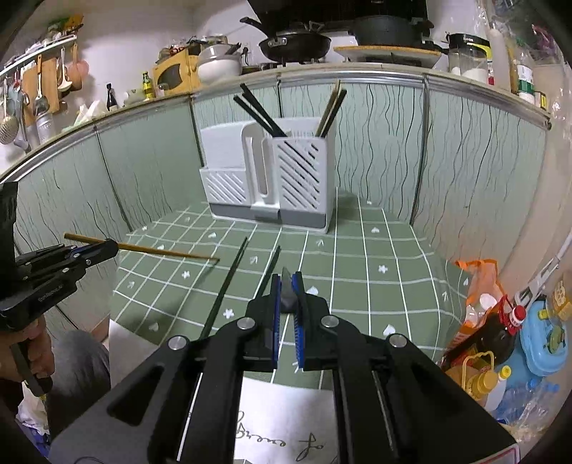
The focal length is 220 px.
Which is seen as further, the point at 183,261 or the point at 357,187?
the point at 357,187

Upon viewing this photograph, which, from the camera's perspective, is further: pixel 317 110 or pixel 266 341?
pixel 317 110

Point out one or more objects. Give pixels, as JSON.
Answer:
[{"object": "black chopstick", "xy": [286, 296]}, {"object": "white sheet", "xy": [286, 420]}, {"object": "blue container", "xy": [543, 348]}]

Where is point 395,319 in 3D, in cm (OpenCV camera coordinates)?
(13.3, 10.9, 22.0)

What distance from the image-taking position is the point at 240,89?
66.2cm

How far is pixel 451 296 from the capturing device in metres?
0.242

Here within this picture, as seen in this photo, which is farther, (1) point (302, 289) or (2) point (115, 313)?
(2) point (115, 313)

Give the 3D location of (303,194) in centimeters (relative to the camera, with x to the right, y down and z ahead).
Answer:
(3.1, -5.3, 34.2)

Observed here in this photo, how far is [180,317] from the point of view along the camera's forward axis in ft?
0.814

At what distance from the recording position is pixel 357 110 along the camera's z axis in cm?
53.3

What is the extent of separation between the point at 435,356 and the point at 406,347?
220mm

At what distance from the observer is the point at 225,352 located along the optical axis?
62mm

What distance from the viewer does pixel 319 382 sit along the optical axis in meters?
0.174

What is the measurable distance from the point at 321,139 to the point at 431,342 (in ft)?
0.977

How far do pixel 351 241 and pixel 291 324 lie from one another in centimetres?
17.8

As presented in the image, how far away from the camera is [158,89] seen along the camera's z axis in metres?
0.952

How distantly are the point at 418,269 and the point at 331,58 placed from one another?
1.145 m

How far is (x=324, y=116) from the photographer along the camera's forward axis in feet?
0.820
